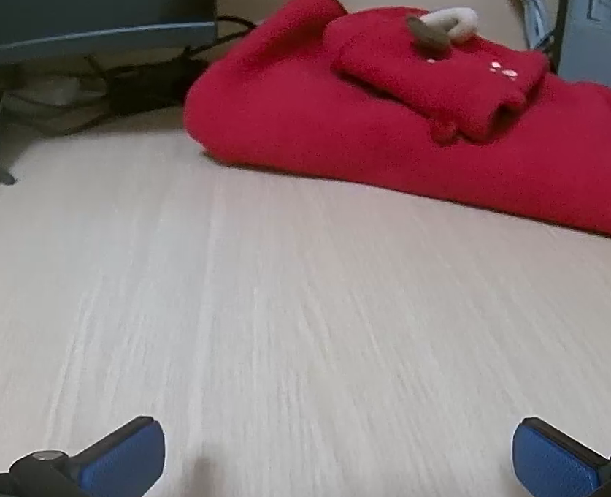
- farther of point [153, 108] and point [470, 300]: point [153, 108]
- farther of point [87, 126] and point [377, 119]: point [87, 126]
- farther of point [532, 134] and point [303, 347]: point [532, 134]
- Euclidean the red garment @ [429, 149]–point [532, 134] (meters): 0.080
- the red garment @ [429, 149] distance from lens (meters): 0.361
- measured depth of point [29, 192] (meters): 0.377
